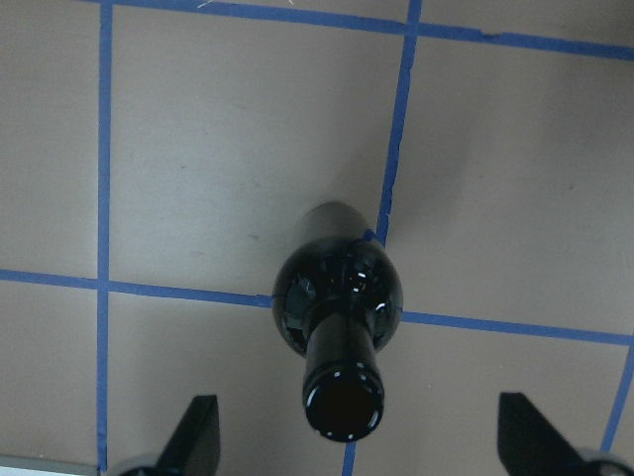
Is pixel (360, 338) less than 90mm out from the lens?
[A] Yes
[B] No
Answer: B
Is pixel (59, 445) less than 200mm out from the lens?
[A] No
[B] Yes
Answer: A
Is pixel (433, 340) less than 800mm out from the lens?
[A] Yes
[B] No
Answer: A
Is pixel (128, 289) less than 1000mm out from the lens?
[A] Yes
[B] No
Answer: A
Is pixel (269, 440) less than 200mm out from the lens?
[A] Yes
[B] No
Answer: B
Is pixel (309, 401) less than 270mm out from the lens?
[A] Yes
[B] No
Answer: A
